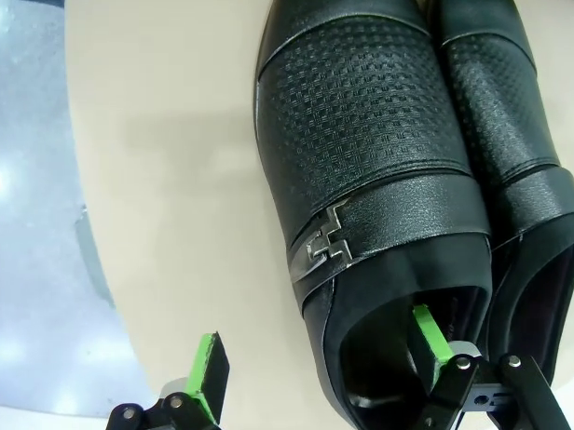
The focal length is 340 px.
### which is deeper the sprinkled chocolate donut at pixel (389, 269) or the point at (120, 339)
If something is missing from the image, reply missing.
missing

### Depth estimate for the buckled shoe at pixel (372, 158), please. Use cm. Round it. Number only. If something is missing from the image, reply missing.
12

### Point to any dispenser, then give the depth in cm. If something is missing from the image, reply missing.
missing

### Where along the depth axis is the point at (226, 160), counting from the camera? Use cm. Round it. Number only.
19

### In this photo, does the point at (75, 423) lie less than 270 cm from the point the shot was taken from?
Yes.

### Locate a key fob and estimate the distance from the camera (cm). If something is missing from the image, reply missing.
missing

